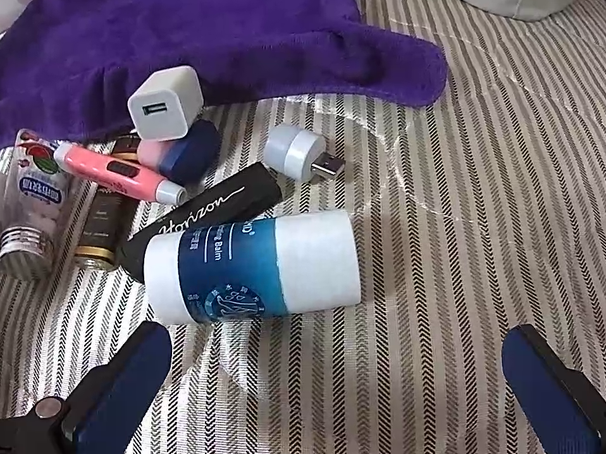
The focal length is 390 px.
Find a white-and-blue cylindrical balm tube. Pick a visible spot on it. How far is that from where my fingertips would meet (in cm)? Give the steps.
Where the fingertips would meet: pixel (340, 321), depth ≈ 12.9 cm
White-and-blue cylindrical balm tube: pixel (291, 264), depth ≈ 12.5 cm
Ahead = object depth − fingertip depth = 12.5 − 12.9 = -0.4 cm
Right of the fingertips ≈ -1.6 cm
Down from the fingertips ≈ -2.0 cm
Straight-line distance = √(ahead² + right² + down²) = √((-0.4)² + (-1.6)² + (-2.0)²) = 2.6 cm
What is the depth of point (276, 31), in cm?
23.7
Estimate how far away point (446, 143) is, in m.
0.189
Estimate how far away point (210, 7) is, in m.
0.263
